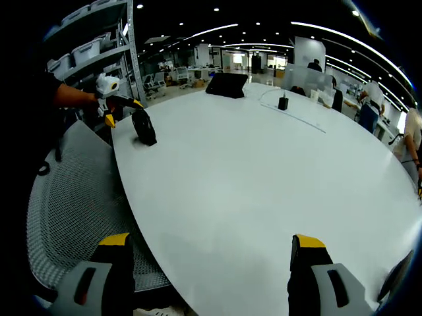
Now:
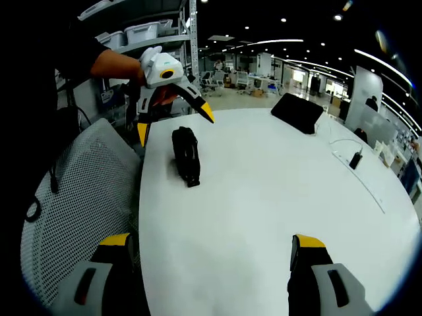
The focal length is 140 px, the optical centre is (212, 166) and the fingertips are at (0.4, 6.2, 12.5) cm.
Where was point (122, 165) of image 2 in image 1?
[100, 150]
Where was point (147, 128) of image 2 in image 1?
[113, 118]
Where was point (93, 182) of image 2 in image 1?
[82, 159]
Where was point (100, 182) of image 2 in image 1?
[87, 160]
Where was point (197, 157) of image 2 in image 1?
[151, 125]
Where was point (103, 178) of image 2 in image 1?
[89, 157]
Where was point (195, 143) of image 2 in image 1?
[148, 117]
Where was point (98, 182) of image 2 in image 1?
[86, 160]
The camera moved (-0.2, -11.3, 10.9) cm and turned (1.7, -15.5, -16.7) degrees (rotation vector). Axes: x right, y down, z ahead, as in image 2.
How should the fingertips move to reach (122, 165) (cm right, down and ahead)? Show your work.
In image 1: (100, 150)
Lens distortion: too large to triangulate
Depth by eye ~ 27.1 cm
Right of the camera ~ -20.3 cm
Down from the camera ~ -0.3 cm
Offset = (right, down, depth) - fingertips = (-20.3, -0.3, 27.1) - (0.4, 6.2, 12.5) = (-20.7, -6.5, 14.6) cm
Would the fingertips close on that exact spot? no
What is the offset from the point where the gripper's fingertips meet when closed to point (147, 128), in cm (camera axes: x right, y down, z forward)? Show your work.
In image 1: (113, 118)
Lens distortion: too large to triangulate
Depth by eye ~ 25.5 cm
Right of the camera ~ -13.2 cm
Down from the camera ~ -7.9 cm
Offset = (right, down, depth) - fingertips = (-13.2, -7.9, 25.5) - (0.4, 6.2, 12.5) = (-13.6, -14.1, 13.0) cm
Would the fingertips close on that exact spot? no
